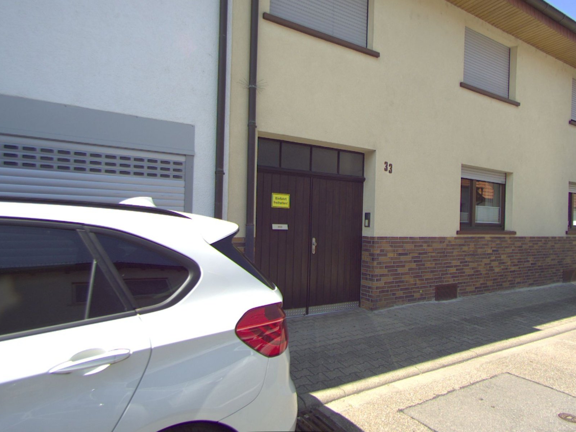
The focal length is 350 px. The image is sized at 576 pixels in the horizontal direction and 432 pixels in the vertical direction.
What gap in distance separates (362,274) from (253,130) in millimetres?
2913

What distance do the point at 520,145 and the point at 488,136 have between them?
1.29 metres

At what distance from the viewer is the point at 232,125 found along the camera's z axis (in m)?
4.61

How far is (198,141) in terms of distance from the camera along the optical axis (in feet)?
14.2

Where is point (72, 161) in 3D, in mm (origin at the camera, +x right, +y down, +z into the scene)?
(-2233, -540, 3718)

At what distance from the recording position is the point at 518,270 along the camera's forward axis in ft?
26.5

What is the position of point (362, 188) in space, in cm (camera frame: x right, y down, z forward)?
(127, -45, 603)

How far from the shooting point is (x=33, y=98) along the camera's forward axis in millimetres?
3512

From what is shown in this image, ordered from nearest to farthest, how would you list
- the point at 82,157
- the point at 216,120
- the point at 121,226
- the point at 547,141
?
the point at 121,226 < the point at 82,157 < the point at 216,120 < the point at 547,141

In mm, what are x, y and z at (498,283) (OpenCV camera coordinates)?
(4572, 1417, 7633)

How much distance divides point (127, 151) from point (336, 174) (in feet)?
13.0

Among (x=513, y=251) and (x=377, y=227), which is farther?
(x=513, y=251)

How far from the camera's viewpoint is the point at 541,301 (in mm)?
6818

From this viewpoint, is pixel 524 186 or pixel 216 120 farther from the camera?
pixel 524 186

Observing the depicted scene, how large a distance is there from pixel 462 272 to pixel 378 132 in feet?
11.0

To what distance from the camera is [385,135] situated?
19.6 ft

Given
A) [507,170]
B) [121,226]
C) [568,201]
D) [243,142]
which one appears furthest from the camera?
[568,201]

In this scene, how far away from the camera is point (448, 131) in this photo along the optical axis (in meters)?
6.81

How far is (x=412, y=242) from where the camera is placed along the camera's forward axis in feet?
20.7

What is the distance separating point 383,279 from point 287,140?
8.99ft

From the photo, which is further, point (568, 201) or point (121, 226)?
point (568, 201)

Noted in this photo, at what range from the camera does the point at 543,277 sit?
8.66m

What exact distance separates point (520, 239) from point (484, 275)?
1561mm
